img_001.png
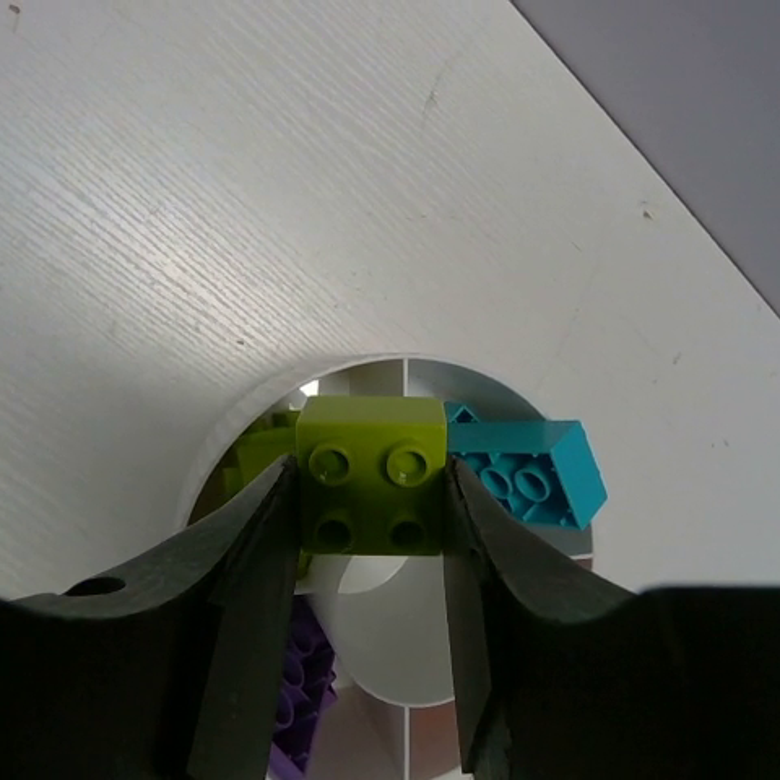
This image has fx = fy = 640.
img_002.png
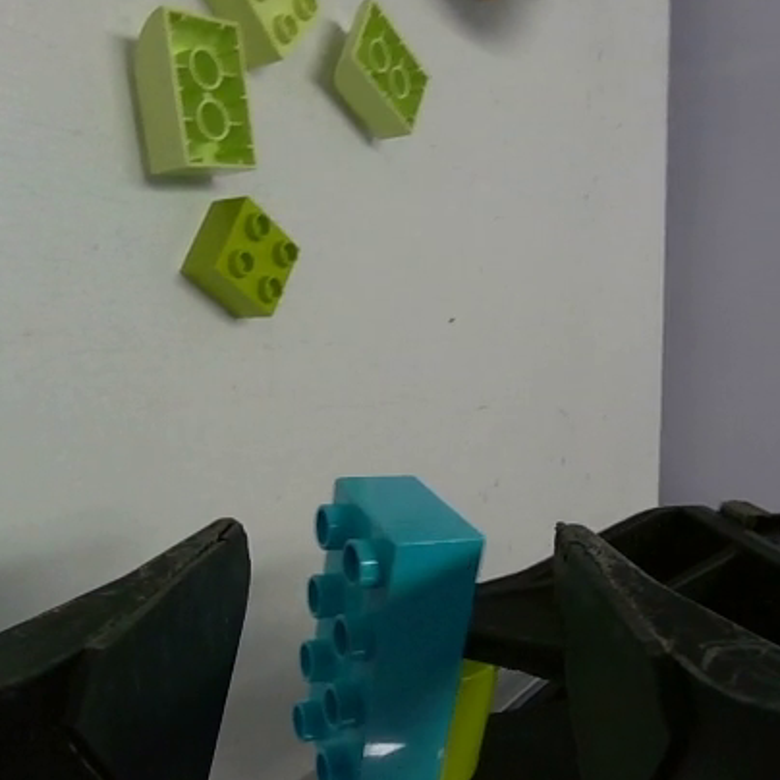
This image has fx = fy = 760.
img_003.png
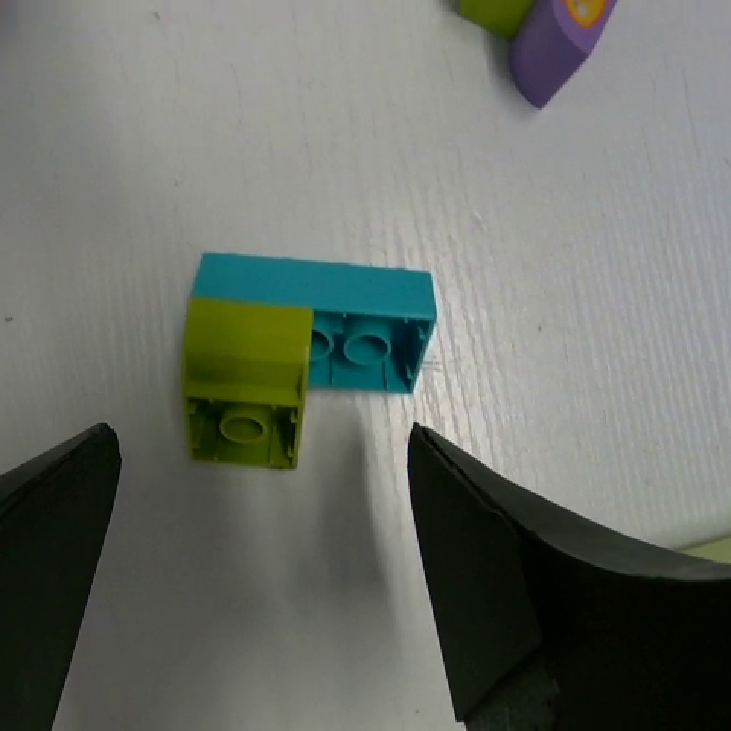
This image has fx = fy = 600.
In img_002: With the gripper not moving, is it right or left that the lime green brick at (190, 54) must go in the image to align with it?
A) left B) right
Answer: B) right
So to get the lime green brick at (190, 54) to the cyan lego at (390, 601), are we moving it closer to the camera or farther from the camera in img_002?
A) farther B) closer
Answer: B) closer
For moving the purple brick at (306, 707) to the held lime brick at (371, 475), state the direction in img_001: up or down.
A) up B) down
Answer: A) up
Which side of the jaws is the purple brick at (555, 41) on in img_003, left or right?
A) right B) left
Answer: A) right
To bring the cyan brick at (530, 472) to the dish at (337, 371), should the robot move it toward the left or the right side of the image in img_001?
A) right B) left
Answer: B) left
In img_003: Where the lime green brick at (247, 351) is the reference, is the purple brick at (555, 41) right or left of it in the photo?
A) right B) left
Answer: A) right
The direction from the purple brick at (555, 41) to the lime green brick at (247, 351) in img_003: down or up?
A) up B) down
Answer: B) down
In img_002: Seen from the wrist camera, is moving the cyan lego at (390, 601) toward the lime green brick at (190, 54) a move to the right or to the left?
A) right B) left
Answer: B) left
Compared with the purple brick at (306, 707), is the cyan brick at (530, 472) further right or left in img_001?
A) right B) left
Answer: A) right
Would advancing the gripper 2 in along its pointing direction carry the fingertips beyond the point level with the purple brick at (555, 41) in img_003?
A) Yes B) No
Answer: B) No
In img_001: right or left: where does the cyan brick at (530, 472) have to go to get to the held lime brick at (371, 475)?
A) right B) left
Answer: B) left
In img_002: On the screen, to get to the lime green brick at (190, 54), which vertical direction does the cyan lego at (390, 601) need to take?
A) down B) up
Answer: B) up
